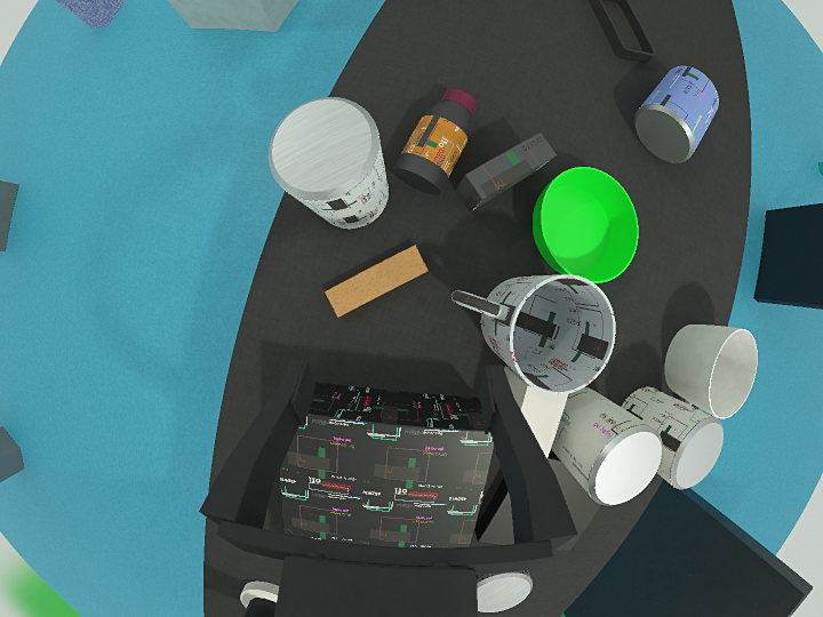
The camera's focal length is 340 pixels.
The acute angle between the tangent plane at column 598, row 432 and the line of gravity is 0°.
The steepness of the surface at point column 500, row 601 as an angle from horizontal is 0°.
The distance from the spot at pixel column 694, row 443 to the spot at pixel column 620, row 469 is 0.086m.
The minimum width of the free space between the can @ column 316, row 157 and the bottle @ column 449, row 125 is 0.006m.
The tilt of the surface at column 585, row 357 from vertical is 1°.
